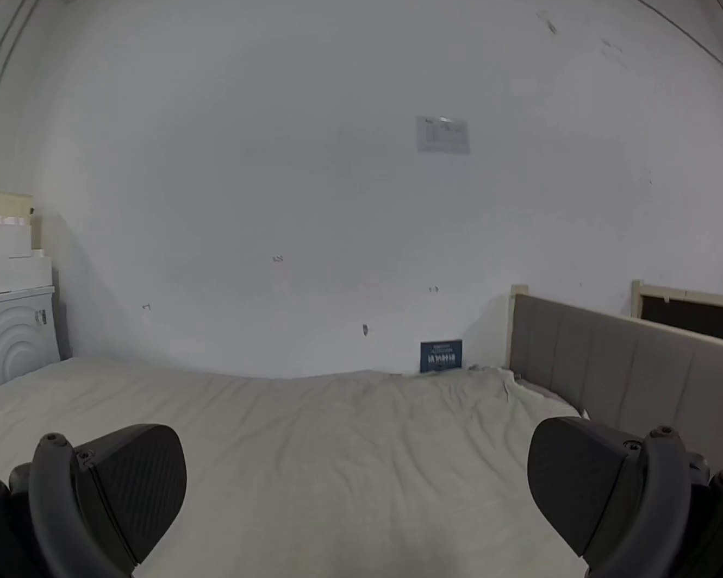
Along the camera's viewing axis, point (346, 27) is 107.7cm out.
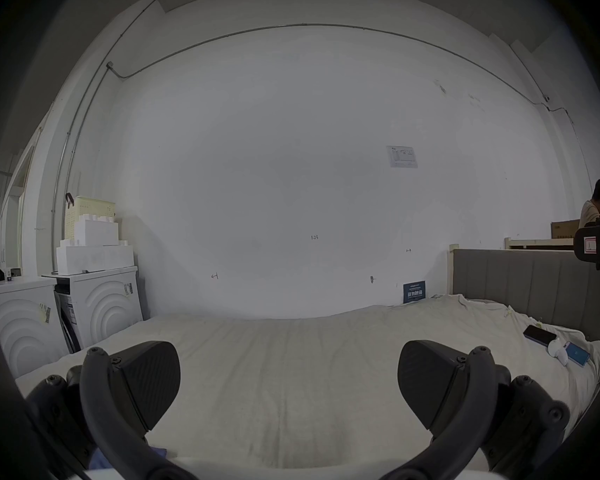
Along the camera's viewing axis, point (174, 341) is 72.1cm out.
